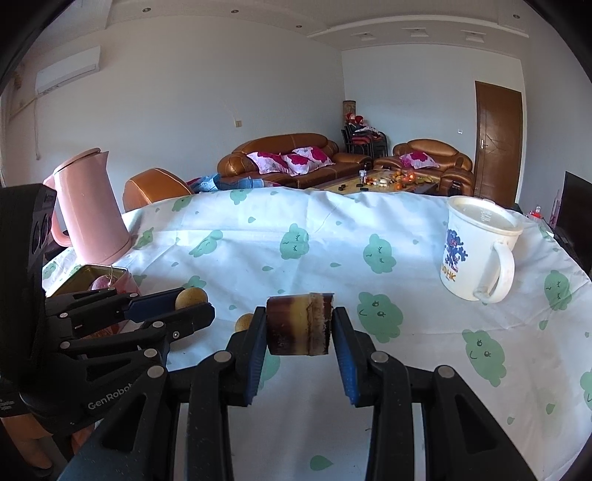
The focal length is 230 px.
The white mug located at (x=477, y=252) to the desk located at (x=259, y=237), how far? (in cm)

Somewhere around 29.7 cm.

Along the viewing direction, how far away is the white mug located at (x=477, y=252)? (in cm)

17.2 cm, roughly.

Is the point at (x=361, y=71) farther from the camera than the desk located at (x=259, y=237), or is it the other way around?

The point at (x=361, y=71) is deeper.

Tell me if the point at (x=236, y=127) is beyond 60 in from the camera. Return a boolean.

True

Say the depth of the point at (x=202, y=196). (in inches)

Looks like 16.1 in.

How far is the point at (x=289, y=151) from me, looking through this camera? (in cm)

The point at (x=289, y=151) sits about 283.6 cm away.

